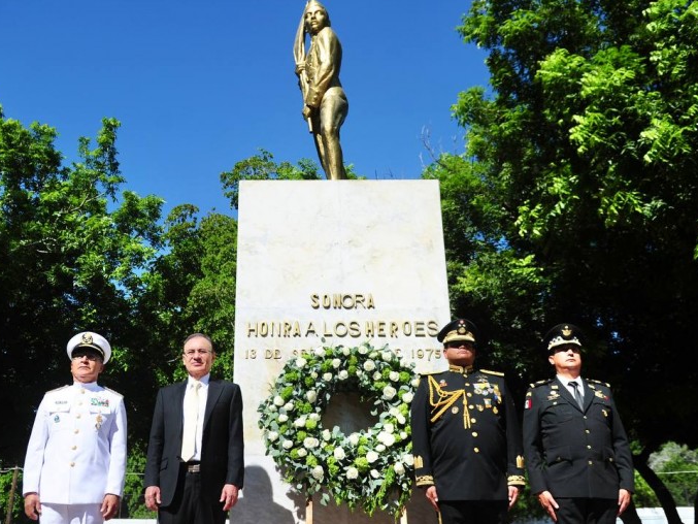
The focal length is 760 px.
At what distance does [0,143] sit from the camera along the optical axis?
58.6 ft

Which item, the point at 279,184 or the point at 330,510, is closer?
the point at 330,510

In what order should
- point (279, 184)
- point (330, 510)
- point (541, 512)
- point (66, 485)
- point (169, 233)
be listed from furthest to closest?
point (541, 512)
point (169, 233)
point (279, 184)
point (330, 510)
point (66, 485)

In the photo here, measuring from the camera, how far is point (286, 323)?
22.5 ft

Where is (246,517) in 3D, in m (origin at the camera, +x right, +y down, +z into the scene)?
(-0.84, 2.10, 6.19)

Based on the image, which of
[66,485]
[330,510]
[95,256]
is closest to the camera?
[66,485]

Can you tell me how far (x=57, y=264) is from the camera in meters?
17.1

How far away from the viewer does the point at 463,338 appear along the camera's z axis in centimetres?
506

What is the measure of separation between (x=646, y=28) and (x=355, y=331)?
5.93 meters

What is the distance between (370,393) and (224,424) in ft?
5.05

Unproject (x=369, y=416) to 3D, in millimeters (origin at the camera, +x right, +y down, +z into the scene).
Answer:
(178, 1332, 6543)

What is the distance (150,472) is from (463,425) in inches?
81.8

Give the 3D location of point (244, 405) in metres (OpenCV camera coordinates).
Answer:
(-0.90, 1.24, 6.52)

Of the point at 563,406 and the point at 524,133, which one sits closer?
the point at 563,406

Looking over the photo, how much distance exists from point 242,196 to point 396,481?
314 cm

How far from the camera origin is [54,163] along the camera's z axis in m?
19.6

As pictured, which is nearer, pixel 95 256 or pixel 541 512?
pixel 95 256

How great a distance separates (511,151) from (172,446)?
950 centimetres

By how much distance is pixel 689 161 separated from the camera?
9341 mm

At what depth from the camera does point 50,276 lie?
16844 mm

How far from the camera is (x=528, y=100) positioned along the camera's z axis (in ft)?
42.5

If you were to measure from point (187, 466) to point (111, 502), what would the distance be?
61 centimetres

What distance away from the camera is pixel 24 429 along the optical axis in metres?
17.2
